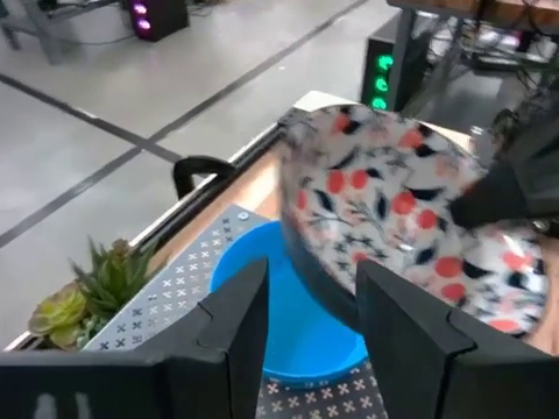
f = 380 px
what depth is the spot at [492, 97] at
(in cm)
221.9 cm.
depth of the spot at [277, 50]
(in cm)
292.8 cm.
Please tell me the depth of the spot at [232, 309] as seen from the camera. (in cm)
7.2 cm.
At what distance from the camera does the spot at [381, 249] appear, in cm?
19.5 cm.
What's the camera-distance offset of the spot at [516, 215] beyond the spot at [431, 378], in cm?
10.4 cm.
how far away is the spot at [381, 249] from the spot at [232, 309]
(in cm)
13.7 cm.
distance the spot at [431, 378] and the spot at [277, 50]
(in cm)
312.9 cm.
